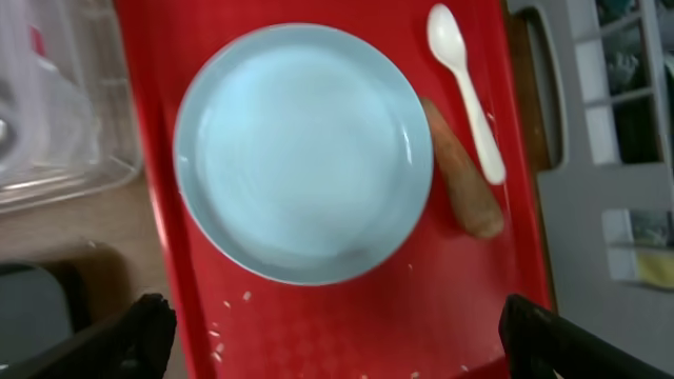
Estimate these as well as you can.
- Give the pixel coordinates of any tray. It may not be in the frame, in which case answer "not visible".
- (422, 326)
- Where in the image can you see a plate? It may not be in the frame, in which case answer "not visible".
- (303, 153)
